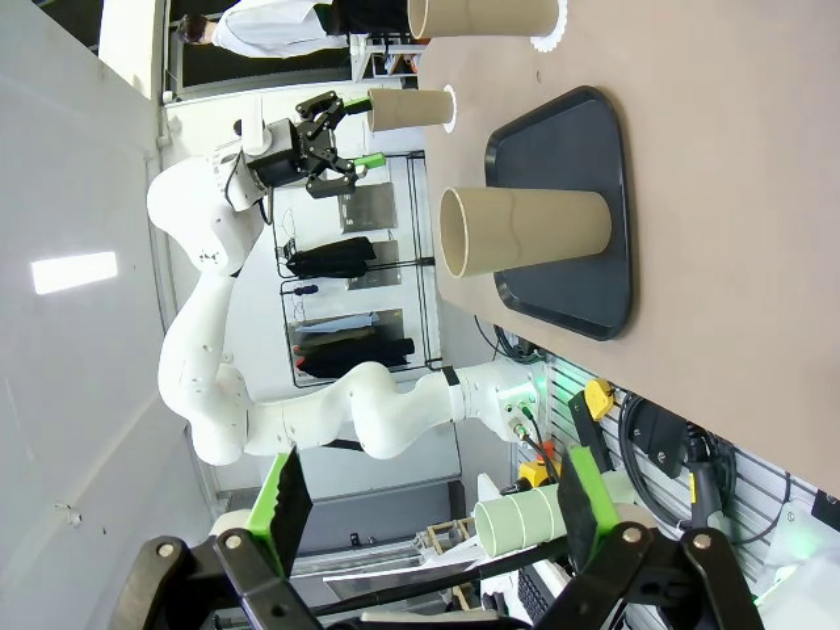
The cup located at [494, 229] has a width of 7.2 centimeters.
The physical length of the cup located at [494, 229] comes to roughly 17.3 centimeters.
